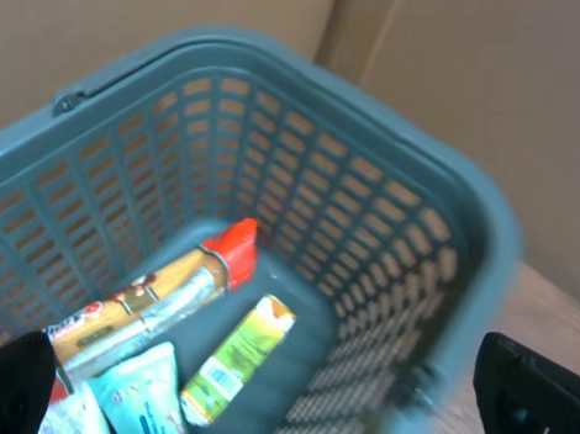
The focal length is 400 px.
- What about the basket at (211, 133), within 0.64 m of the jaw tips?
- yes
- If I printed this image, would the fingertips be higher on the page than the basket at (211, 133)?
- no
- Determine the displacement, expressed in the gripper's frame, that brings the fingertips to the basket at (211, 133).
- left 0.047 m; down 0.033 m; forward 0.325 m
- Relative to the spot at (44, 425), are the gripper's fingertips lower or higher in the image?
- higher
